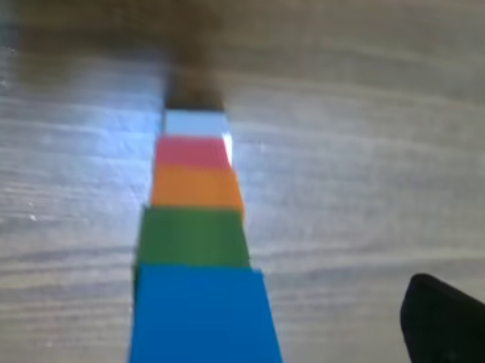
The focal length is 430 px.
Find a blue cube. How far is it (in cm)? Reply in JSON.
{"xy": [206, 351], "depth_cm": 8.2}
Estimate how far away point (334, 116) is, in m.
0.187
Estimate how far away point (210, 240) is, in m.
0.109
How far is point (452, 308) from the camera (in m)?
0.081
